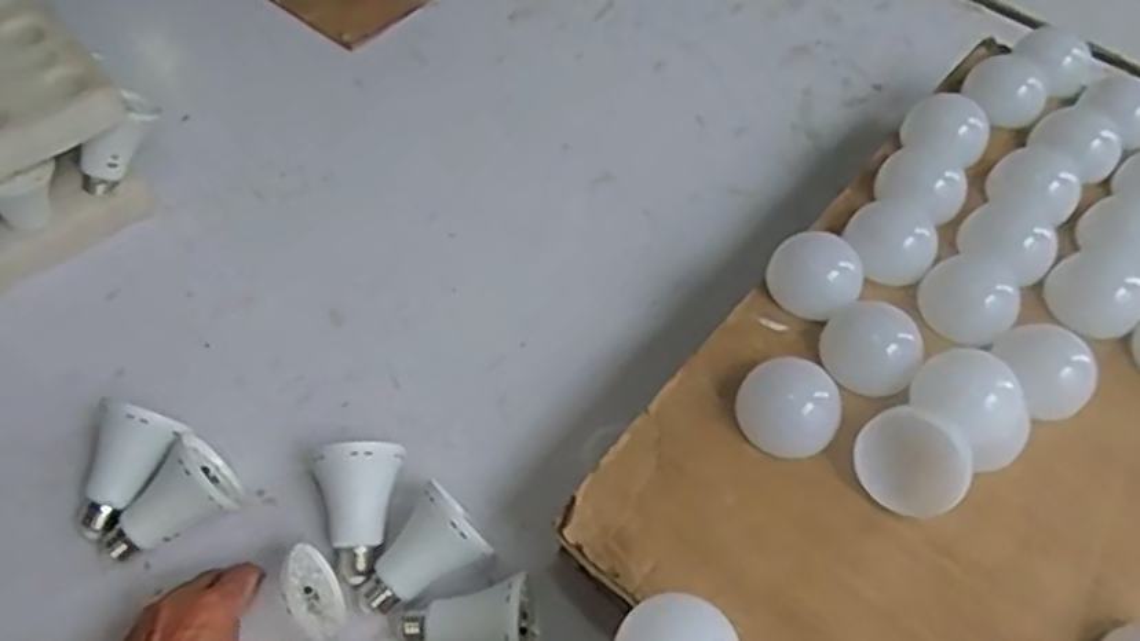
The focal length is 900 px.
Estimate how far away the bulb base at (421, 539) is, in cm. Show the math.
Edges: (359, 600), (472, 519)
Physical size: about 9.1 cm
Apparent size = sqrt((472 - 359)^2 + (600 - 519)^2) = 139 px
Depth = focal length * physical size / apparent size = 900 * 9.1 / 139 = 58.9 cm
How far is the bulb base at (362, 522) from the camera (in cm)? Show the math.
Edges: (386, 441), (349, 585)
Physical size: about 10.1 cm
Apparent size = sqrt((386 - 349)^2 + (585 - 441)^2) = 149 px
Depth = focal length * physical size / apparent size = 900 * 10.1 / 149 = 61.0 cm
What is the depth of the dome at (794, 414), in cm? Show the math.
Edges: (734, 408), (841, 408)
Physical size: about 6.9 cm
Apparent size = 841 - 734 = 107 px
Depth = focal length * physical size / apparent size = 900 * 6.9 / 107 = 58.0 cm
